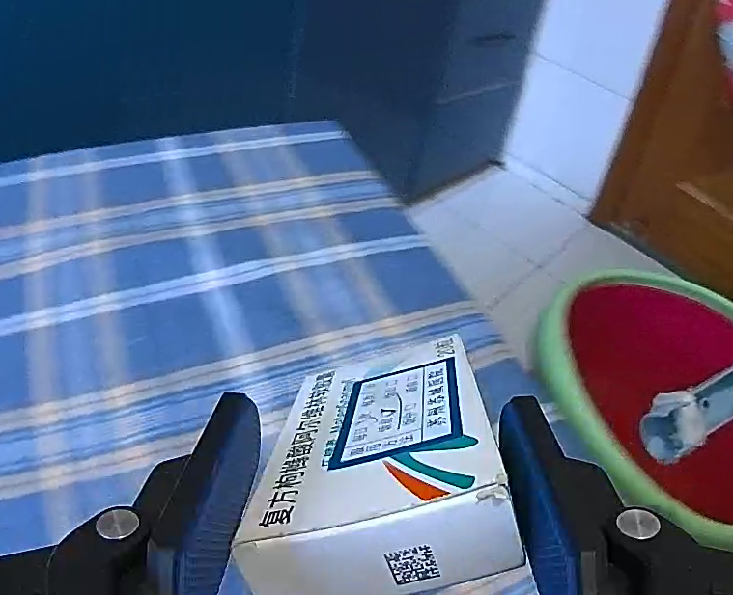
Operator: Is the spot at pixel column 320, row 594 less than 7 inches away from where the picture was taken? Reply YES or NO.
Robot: YES
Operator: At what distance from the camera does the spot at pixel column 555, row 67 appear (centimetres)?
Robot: 135 centimetres
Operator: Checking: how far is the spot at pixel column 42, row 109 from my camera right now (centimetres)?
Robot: 60 centimetres
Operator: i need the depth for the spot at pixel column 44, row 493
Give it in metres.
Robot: 0.23 metres
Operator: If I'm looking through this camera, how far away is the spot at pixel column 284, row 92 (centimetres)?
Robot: 88 centimetres
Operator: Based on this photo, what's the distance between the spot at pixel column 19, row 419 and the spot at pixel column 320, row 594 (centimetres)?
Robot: 23 centimetres
